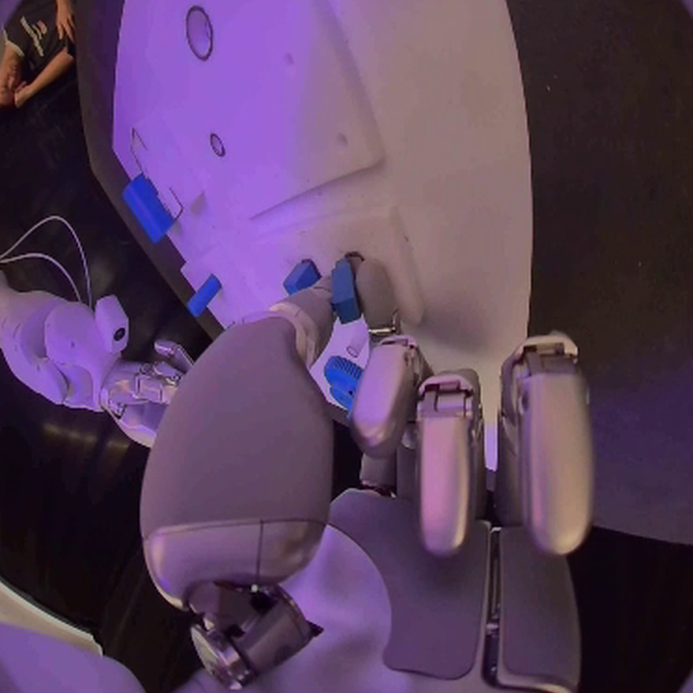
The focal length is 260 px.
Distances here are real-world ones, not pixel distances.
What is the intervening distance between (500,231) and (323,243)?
0.294ft

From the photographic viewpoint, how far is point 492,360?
131 mm

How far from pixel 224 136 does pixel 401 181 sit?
103mm

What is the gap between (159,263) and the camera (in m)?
0.420

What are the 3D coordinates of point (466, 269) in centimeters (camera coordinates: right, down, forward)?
(5.5, -2.9, 10.6)

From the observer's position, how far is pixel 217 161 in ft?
0.438

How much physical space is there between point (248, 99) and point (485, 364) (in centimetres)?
17.1

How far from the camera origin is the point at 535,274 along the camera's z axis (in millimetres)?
87

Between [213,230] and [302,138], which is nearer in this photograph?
[302,138]

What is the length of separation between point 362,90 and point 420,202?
0.044 meters

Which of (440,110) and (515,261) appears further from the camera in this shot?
(515,261)

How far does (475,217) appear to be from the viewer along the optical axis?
0.088m

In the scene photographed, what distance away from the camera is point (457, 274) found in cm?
11.1

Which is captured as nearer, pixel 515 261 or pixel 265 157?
pixel 515 261

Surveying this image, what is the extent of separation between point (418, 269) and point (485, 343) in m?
0.051

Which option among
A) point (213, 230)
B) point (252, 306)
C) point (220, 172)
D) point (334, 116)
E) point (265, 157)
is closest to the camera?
point (334, 116)

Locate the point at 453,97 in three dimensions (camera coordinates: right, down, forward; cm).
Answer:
(3.5, -6.7, 6.4)

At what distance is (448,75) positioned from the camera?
6.0 cm

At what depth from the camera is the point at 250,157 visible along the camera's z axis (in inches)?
4.62

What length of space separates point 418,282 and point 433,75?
0.080 m

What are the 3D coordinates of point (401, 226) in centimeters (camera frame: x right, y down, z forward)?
(2.5, -4.5, 11.0)

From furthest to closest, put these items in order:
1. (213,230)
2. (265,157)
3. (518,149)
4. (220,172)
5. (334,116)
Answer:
(213,230) > (220,172) > (265,157) > (334,116) > (518,149)

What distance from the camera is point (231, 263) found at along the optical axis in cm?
22.0
